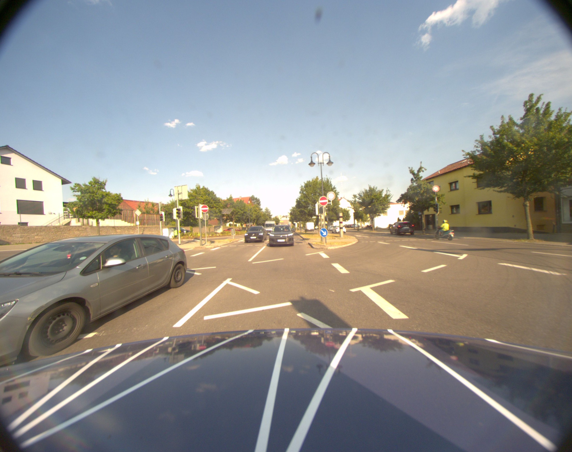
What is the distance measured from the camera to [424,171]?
2224cm

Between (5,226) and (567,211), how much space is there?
51375 mm

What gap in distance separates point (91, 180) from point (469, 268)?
99.8ft

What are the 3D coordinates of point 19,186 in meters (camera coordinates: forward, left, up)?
(26.11, 34.72, 5.39)

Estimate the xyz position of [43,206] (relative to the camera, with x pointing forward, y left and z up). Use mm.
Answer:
(28018, 33988, 2971)

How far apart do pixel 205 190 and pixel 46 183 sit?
21.4m

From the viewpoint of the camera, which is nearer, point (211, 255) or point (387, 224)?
point (211, 255)

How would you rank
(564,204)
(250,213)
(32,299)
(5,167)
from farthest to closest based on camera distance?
(250,213) → (5,167) → (564,204) → (32,299)

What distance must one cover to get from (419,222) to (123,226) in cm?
4710

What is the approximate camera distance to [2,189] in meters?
24.7

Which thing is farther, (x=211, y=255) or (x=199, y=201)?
(x=199, y=201)

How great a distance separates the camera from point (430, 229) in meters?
28.3

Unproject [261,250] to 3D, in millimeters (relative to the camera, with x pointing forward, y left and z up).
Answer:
(13947, 1796, -1520)

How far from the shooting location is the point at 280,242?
564 inches

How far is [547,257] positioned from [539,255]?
0.82 meters

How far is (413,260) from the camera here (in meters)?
8.72

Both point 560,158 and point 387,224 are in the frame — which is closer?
point 560,158

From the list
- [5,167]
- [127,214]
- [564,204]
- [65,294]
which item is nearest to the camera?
[65,294]

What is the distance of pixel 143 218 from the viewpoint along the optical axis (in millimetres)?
39063

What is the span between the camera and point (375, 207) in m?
34.7

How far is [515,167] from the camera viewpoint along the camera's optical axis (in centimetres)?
1278

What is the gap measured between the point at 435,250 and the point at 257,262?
10182 millimetres

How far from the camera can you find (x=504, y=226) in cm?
1818
